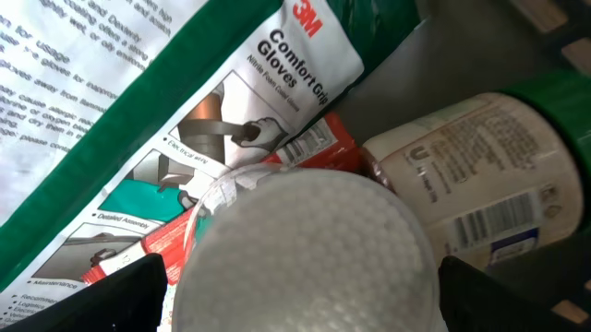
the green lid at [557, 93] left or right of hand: right
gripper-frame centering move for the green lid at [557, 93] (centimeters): right by 9.5; up by 4.9
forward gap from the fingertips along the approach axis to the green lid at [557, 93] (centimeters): 3.8
